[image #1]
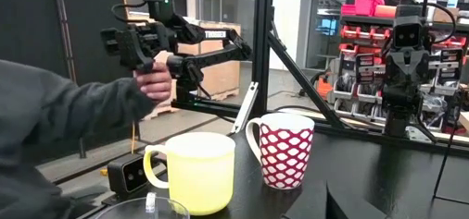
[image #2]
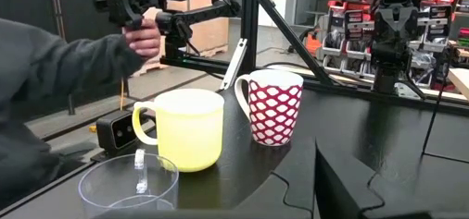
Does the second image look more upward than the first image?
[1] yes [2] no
2
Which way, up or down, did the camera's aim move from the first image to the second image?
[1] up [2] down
2
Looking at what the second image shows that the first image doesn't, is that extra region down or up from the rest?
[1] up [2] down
2
